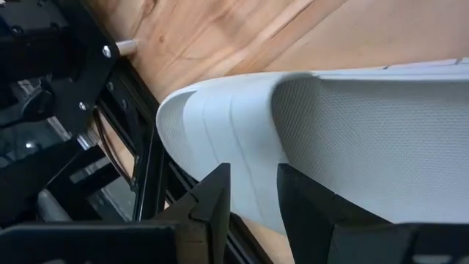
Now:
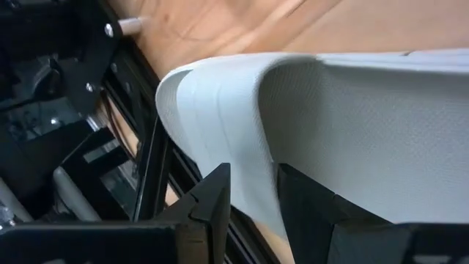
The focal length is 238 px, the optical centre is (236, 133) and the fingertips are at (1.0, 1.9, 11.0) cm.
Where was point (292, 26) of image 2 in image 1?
[277, 45]
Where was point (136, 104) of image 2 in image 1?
[132, 120]
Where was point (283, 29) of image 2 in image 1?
[270, 48]
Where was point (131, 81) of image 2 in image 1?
[127, 99]
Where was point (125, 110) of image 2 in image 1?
[119, 126]
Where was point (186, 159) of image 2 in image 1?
[182, 171]
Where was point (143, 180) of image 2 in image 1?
[142, 193]
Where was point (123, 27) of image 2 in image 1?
[120, 48]
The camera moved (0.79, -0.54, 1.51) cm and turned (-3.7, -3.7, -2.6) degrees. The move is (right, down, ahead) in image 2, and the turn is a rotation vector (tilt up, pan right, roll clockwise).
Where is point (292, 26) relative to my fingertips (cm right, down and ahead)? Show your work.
Same point in image 1: (277, 45)
Lens distortion: small
With the camera's turn undone = (277, 45) rotated by (3.7, 3.7, 2.6) degrees = (299, 28)
Shift in x = 299 - 292 = 7 px, too small to triangulate
Estimated depth ~ 13.4 cm
Right of the camera = (x - centre x) * depth / focal length = (292 - 236) * 13.4 / 238 = 3.2 cm
Down from the camera = (y - centre y) * depth / focal length = (26 - 133) * 13.4 / 238 = -6.0 cm
From the fingertips = (right, down, depth) - fingertips = (3.2, -6.0, 13.4) - (1.0, 1.9, 11.0) = (2.2, -7.9, 2.4) cm
Between the fingers? no
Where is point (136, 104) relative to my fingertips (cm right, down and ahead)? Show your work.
Same point in image 1: (132, 120)
Lens distortion: small
With the camera's turn undone = (132, 120) rotated by (3.7, 3.7, 2.6) degrees = (150, 101)
Shift in x = 150 - 136 = 14 px
Pixels from centre = 150 - 236 = -86 px
Depth = (focal length * move right - pixels from centre * move ahead) / shift = (238 * 0.79 - (-86) * 1.51) / 14 = (188.02 - (-129.86)) / 14 = 317.88 / 14 = 22.7 cm
Right of the camera = (x - centre x) * depth / focal length = (136 - 236) * 22.7 / 238 = -9.5 cm
Down from the camera = (y - centre y) * depth / focal length = (104 - 133) * 22.7 / 238 = -2.8 cm
From the fingertips = (right, down, depth) - fingertips = (-9.5, -2.8, 22.7) - (1.0, 1.9, 11.0) = (-10.5, -4.7, 11.7) cm
Between the fingers? no
